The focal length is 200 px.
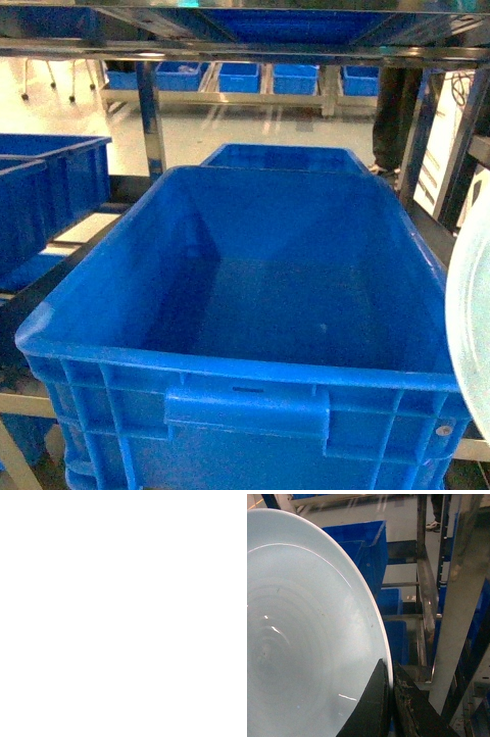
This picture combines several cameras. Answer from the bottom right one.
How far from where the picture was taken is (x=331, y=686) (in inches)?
4.60

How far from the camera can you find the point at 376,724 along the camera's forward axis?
6.2 centimetres

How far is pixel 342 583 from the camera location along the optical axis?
0.355ft

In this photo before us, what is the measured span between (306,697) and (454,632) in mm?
216

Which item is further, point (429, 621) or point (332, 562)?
point (429, 621)

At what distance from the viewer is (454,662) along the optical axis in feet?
1.06

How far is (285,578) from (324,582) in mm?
30

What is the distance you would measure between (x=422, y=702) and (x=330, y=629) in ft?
0.21

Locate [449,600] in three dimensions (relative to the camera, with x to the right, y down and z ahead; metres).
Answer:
(0.094, -0.018, 0.235)

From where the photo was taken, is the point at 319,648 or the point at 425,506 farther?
the point at 425,506

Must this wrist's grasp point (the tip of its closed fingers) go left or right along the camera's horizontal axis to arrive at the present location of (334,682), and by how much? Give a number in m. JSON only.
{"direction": "left", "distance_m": 0.029}

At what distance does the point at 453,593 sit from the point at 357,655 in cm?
16.5

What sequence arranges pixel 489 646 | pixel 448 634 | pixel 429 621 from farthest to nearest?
1. pixel 429 621
2. pixel 489 646
3. pixel 448 634

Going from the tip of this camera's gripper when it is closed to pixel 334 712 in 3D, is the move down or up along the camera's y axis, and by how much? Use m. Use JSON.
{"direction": "down", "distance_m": 0.030}

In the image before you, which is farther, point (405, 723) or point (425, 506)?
point (425, 506)

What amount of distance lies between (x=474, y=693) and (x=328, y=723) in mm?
439

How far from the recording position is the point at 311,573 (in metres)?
0.12

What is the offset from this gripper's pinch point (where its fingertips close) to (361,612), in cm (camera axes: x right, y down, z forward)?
(-1.3, -2.7, 0.3)

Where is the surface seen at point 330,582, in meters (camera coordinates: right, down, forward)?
(-0.021, -0.018, 0.112)

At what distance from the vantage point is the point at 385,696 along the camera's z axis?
0.247ft

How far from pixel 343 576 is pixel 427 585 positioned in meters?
0.71

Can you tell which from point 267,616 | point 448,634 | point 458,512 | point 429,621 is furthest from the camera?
point 429,621

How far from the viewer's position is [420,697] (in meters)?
0.07

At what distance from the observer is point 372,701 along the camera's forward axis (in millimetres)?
70

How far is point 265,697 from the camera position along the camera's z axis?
13.7 cm

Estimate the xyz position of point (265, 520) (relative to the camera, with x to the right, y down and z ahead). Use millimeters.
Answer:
(-58, -53, 115)

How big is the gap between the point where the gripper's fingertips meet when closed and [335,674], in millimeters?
33
